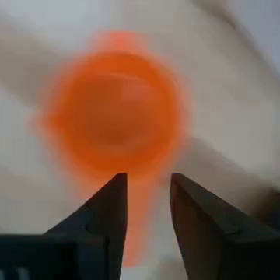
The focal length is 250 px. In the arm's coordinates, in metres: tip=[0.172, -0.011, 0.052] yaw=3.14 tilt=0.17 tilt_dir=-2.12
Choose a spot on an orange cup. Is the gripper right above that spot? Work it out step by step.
Orange cup: pixel (115, 116)
Where the gripper would land: (132, 146)
Gap right in the picture: about -0.012 m
Gap up in the picture: about 0.021 m
Picture right, in the arm's axes = (cos(yaw), sin(yaw)) = (cos(3.14), sin(3.14)) = (-1.000, 0.002)
Picture up, in the arm's axes = (-sin(yaw), cos(yaw)) = (-0.002, -1.000)
Move = gap right * picture right + gap up * picture up = -0.012 * (-1.000, 0.002) + 0.021 * (-0.002, -1.000) = (0.012, -0.021) m
Target = tip + move = (0.172, -0.011) + (0.012, -0.021) = (0.184, -0.032) m
Length of the move = sqrt(0.012^2 + (-0.021)^2) = 0.024 m
Lined up (within 0.02 m)? 0.024 >= 0.02, so no
